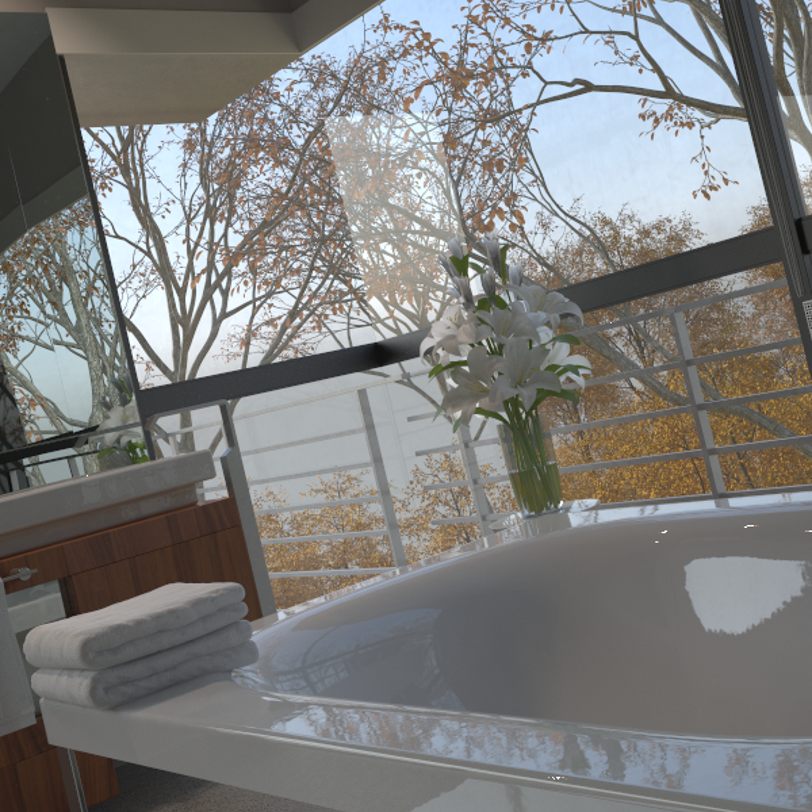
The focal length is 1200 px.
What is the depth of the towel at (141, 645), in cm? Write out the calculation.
Endpoints: (31, 679), (246, 613)
True span ≈ 39.6 cm
Apparent span = √((246 − 31)² + (679 − 613)²) = 225 px
Depth = focal length × true span / apparent span = 1200 × 39.6 / 225 = 211.2 cm
